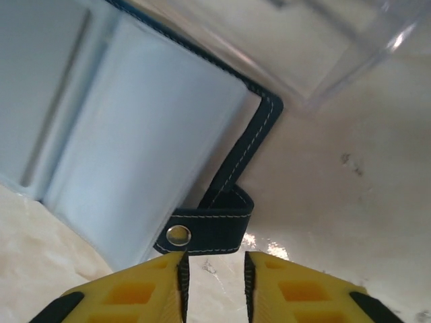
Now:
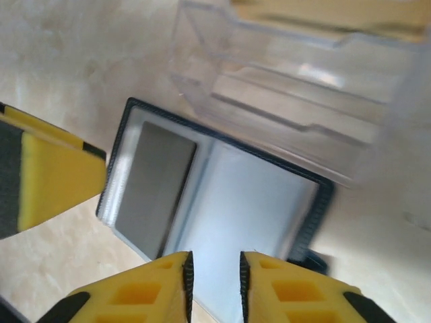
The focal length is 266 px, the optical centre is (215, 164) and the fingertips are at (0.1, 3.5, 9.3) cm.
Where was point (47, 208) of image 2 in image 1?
out of view
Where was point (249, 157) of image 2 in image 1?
[173, 48]
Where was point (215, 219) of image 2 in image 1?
[117, 134]
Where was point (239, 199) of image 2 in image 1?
[154, 108]
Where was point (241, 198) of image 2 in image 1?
[157, 106]
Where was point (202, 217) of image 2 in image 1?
[98, 130]
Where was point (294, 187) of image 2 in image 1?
[231, 97]
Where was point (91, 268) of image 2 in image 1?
out of view
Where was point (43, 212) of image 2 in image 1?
out of view
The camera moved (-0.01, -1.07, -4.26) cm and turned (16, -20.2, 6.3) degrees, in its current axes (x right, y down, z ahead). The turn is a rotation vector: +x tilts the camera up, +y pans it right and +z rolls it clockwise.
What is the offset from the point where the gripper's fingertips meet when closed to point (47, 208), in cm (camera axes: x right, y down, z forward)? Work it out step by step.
Same point in image 1: out of view, so can't triangulate
Depth by eye ≈ 9.8 cm
Right of the camera = (x − centre x) × depth / focal length = (47 − 215) × 9.8 / 266 = -6.2 cm
Down from the camera = (y − centre y) × depth / focal length = (208 − 164) × 9.8 / 266 = 1.6 cm
Offset = (right, down, depth) − fingertips = (-6.2, 1.6, 9.8) − (0.1, 3.5, 9.3) = (-6.3, -1.9, 0.5) cm
Between the fingers? no
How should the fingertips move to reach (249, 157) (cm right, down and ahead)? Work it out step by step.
Same point in image 1: (173, 48)
Lens distortion: small
With the camera's turn undone = (173, 48) rotated by (-16, 20.2, -6.3) degrees = (260, 129)
Parallax in y = 129 − 157 = -28 px
Pixels from centre = 129 − 164 = -35 px
Depth = (focal length × move down − pixels from centre × move ahead) / parallax = (266 × (-1.07) − (-35) × (-4.26)) / (-28) = (-284.62 − 149.1) / (-28) = -433.72 / (-28) = 15.5 cm
Right of the camera = (x − centre x) × depth / focal length = (249 − 215) × 15.5 / 266 = 2.0 cm
Down from the camera = (y − centre y) × depth / focal length = (157 − 164) × 15.5 / 266 = -0.4 cm
Offset = (right, down, depth) − fingertips = (2.0, -0.4, 15.5) − (0.1, 3.5, 9.3) = (1.9, -3.9, 6.2) cm
Between the fingers? no
